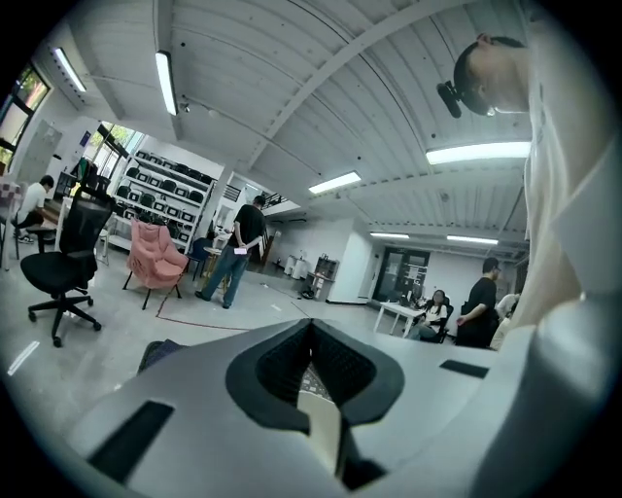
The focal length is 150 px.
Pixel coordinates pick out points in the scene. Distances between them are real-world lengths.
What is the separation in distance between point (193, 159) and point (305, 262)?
5954 millimetres

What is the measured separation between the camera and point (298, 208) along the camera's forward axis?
4.705 metres

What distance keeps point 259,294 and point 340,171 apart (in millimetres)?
3101

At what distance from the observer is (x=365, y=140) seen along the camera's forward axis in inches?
68.17

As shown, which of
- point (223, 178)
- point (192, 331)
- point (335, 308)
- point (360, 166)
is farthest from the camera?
point (335, 308)

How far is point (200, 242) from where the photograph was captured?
263.5 cm

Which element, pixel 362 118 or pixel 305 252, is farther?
pixel 305 252

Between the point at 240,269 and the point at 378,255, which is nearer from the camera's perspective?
the point at 240,269

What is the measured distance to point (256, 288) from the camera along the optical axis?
3420 millimetres

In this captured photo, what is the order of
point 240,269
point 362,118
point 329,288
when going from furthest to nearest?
point 329,288, point 240,269, point 362,118

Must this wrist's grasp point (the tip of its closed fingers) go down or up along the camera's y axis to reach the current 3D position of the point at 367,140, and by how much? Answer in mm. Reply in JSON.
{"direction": "up", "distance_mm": 1586}

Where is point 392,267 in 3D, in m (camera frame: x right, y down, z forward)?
(3.281, 0.787, 5.363)

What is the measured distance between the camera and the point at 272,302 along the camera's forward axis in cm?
288.1

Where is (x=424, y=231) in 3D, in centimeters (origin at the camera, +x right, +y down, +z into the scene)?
(313.1, -44.7, 340.2)

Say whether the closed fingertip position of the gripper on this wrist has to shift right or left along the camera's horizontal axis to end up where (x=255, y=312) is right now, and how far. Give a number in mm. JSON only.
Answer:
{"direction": "left", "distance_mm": 890}

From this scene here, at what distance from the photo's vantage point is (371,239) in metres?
5.129

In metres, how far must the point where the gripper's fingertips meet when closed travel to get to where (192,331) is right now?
1.780

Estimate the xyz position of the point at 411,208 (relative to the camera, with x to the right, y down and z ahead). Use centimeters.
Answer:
(238.1, -93.0, 296.5)

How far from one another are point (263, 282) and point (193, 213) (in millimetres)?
2472

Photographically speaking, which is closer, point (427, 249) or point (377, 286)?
point (427, 249)

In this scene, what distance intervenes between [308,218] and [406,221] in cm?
345.8

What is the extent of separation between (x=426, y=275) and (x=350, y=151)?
4.918m

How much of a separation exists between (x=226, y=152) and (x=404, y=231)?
5148 millimetres

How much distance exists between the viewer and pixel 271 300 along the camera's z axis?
3020 millimetres

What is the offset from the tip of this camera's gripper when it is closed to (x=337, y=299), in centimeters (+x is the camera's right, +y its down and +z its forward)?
(86.7, 154.7, 430.5)

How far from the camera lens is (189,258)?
2330mm

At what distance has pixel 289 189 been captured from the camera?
13.191 feet
